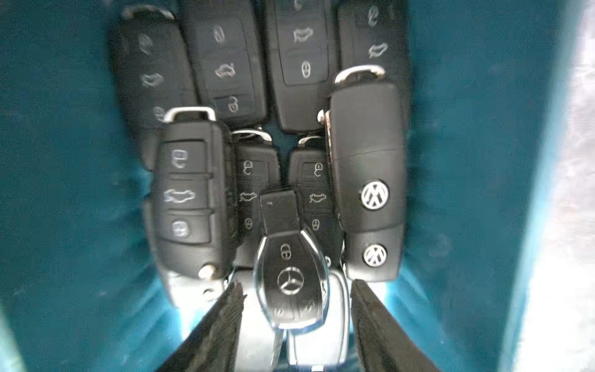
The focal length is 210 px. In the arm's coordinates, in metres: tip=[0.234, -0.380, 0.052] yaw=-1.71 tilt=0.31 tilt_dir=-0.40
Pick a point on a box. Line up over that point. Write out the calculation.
Box: at (64, 167)
Going straight down, the gripper lands at: (297, 296)
Error right in the picture ≈ -0.087 m
Error up in the picture ≈ 0.057 m
Picture right, in the arm's axes = (cos(yaw), sin(yaw)) = (cos(-1.71), sin(-1.71)) = (-0.139, -0.990)
Picture up, in the arm's axes = (-sin(yaw), cos(yaw)) = (0.990, -0.139)
Move = error right × picture right + error up × picture up = -0.087 × (-0.139, -0.990) + 0.057 × (0.990, -0.139) = (0.069, 0.078) m
Target = tip + move = (0.234, -0.380) + (0.069, 0.078) = (0.303, -0.302) m
Length of the move = √(0.069² + 0.078²) = 0.104 m
Already lined up (within 0.02 m)? 0.104 ≥ 0.02, so no
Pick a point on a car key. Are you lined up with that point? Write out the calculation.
Car key: at (291, 283)
Going straight down, the gripper lands at: (297, 296)
Error right in the picture ≈ -0.002 m
Error up in the picture ≈ 0.009 m
Picture right, in the arm's axes = (cos(yaw), sin(yaw)) = (cos(-1.71), sin(-1.71)) = (-0.139, -0.990)
Picture up, in the arm's axes = (-sin(yaw), cos(yaw)) = (0.990, -0.139)
Move = error right × picture right + error up × picture up = -0.002 × (-0.139, -0.990) + 0.009 × (0.990, -0.139) = (0.009, 0.001) m
Target = tip + move = (0.234, -0.380) + (0.009, 0.001) = (0.243, -0.379) m
Length of the move = √(0.009² + 0.001²) = 0.009 m
Lined up (within 0.02 m)? 0.009 < 0.02, so yes
